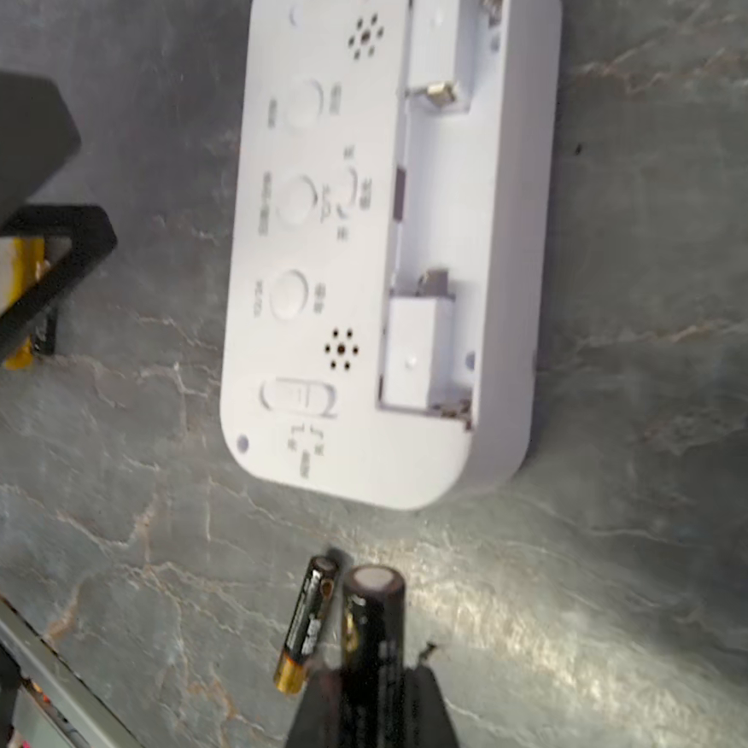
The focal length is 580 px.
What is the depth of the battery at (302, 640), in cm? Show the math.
Real span ≈ 4.6 cm
Edge pixels: (286, 693), (328, 557)
Apparent span = √((328 − 286)² + (693 − 557)²) = 142 px
Distance from the camera = focal length × real span ÷ apparent span = 580 × 4.6 ÷ 142 = 18.8 cm
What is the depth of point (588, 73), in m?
0.156
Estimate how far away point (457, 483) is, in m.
0.125
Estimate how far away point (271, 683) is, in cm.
20.6
